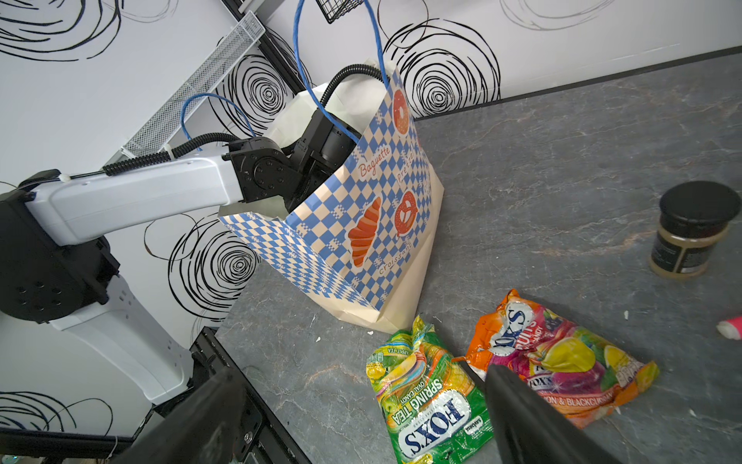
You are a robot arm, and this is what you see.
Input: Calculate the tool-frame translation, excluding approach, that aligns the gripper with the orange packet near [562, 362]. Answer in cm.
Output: right: 19.0 centimeters and down: 12.5 centimeters
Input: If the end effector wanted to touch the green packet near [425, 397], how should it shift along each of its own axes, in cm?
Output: right: 7.7 centimeters, down: 21.9 centimeters and forward: 13.0 centimeters
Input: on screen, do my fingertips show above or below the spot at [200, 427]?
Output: above
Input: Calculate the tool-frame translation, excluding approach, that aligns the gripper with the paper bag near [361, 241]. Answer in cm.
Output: right: 0.2 centimeters and down: 4.5 centimeters
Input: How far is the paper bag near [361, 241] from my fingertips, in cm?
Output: 18.3 centimeters
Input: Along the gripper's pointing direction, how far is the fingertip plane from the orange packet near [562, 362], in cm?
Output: 10.1 centimeters
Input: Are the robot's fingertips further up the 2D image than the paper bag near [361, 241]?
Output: no
